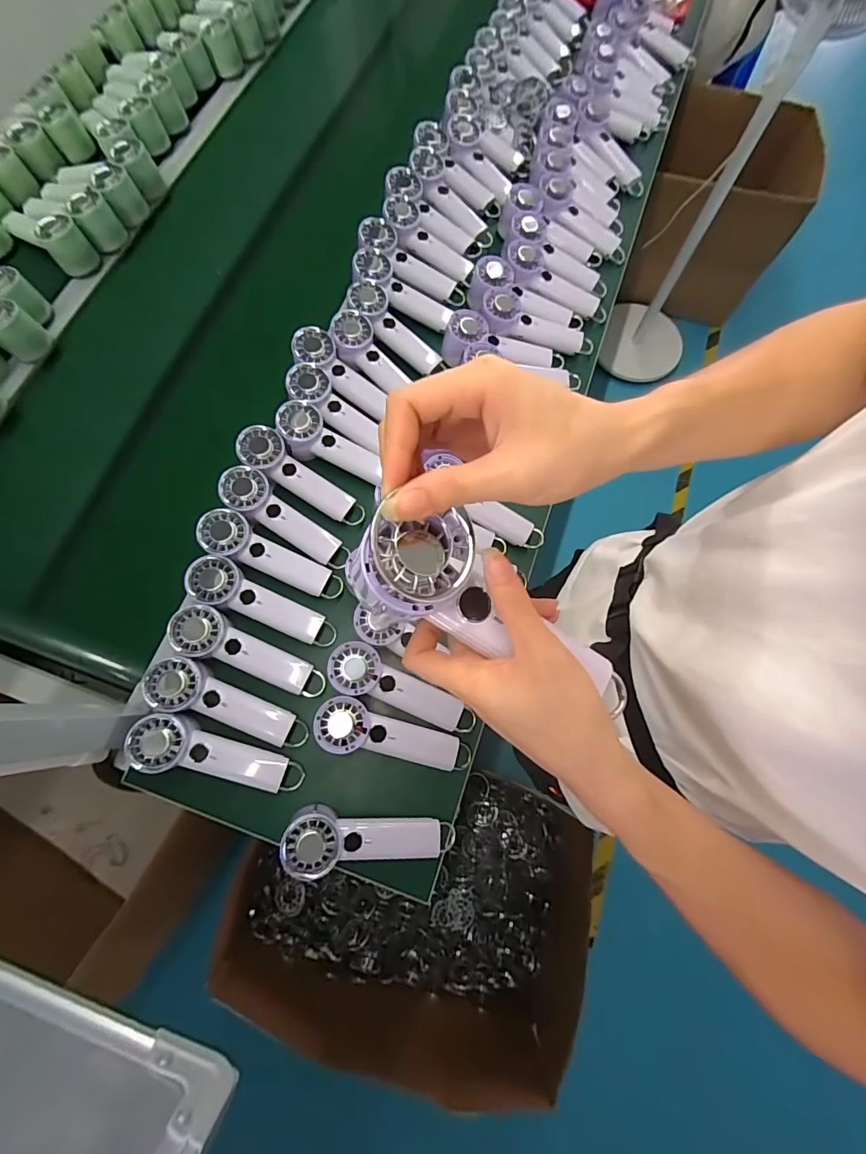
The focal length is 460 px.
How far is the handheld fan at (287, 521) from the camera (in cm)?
61.9
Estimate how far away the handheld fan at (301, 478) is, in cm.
64.2
